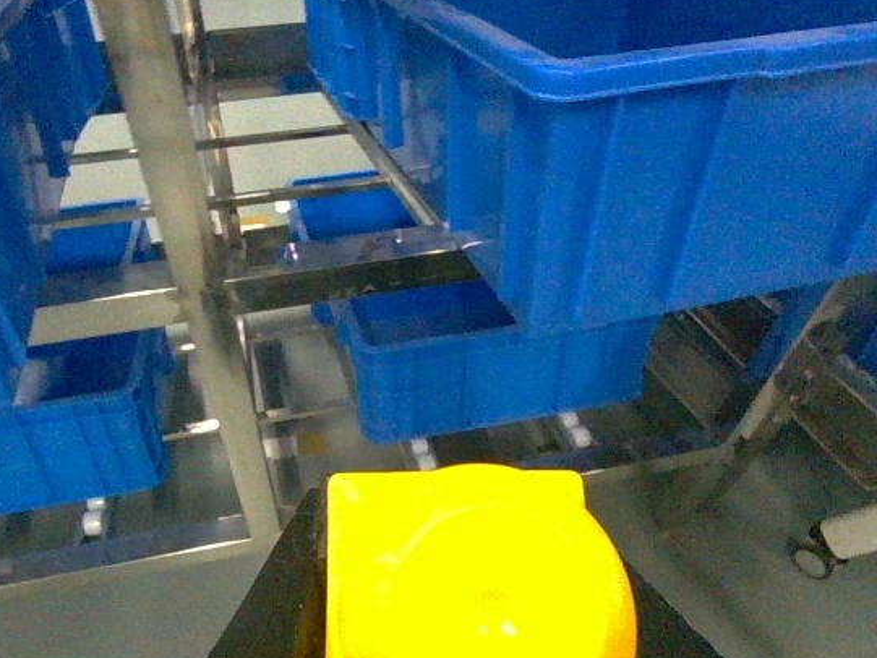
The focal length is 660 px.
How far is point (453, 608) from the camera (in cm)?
6.2
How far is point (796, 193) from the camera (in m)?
0.395
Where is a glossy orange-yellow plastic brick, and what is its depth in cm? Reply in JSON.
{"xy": [480, 621], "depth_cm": 6.2}
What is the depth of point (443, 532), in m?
0.068
